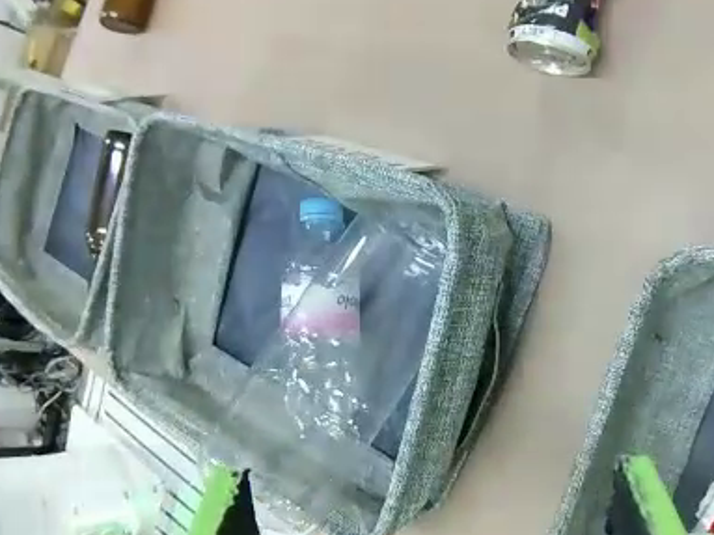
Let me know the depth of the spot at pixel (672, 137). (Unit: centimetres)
36.3
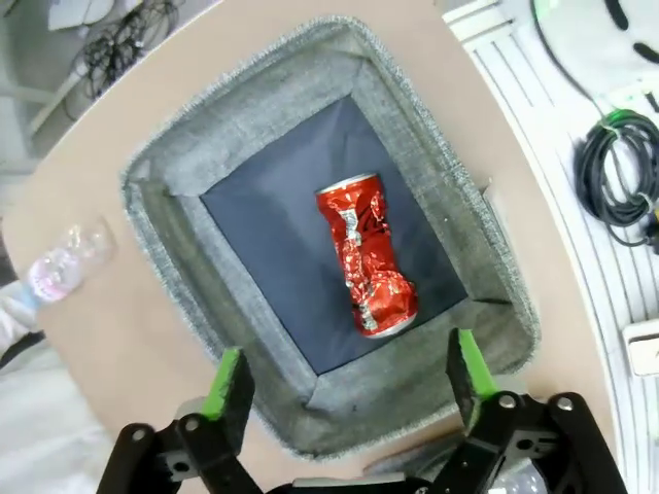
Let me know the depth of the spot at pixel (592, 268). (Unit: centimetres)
42.3
